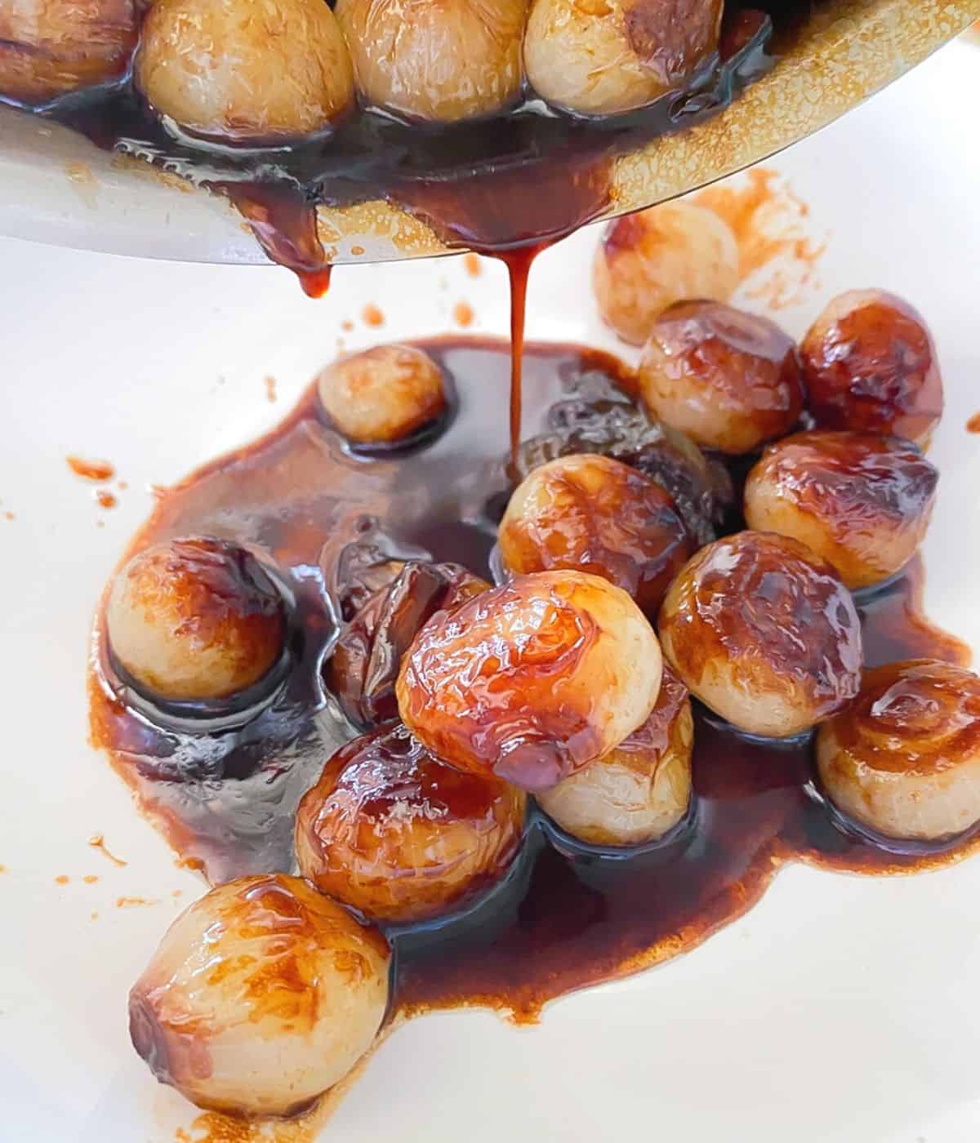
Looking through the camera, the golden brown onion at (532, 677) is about 20.6 cm away.
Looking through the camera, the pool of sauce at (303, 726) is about 24.8 cm away.
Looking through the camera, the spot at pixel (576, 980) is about 22.7 cm away.
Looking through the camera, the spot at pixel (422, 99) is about 21.8 cm away.
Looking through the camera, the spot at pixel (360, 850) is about 21.7 cm away.
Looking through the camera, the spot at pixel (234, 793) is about 24.2 cm away.
